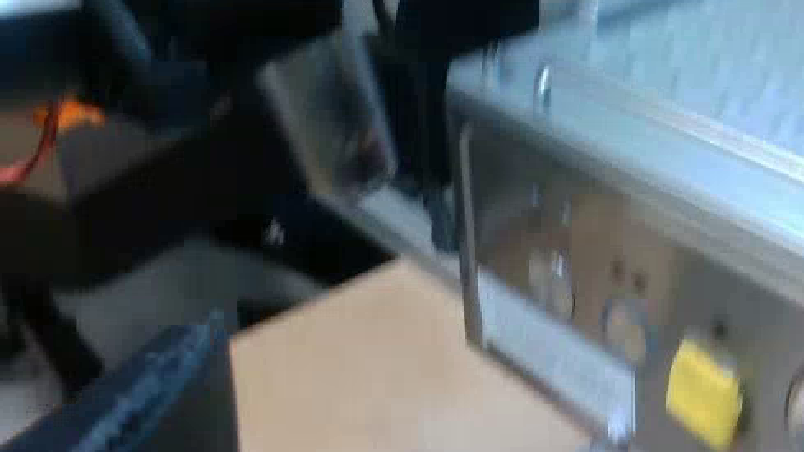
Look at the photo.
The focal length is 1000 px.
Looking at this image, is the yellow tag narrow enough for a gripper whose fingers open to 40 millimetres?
Yes
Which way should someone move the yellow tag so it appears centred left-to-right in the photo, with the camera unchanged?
Left
